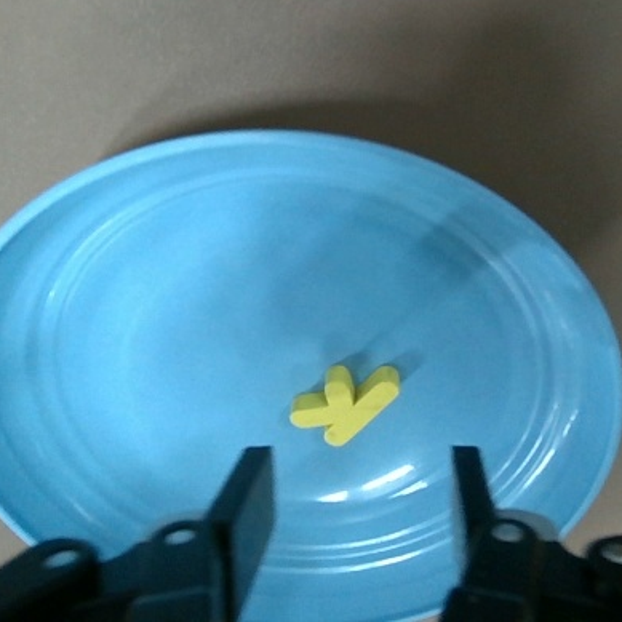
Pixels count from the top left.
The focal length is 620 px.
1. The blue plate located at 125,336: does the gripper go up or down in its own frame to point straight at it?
Up.
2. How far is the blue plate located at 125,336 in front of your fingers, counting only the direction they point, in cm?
Roughly 2.6 centimetres.
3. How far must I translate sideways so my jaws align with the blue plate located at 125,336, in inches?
Left by 2.9 inches.
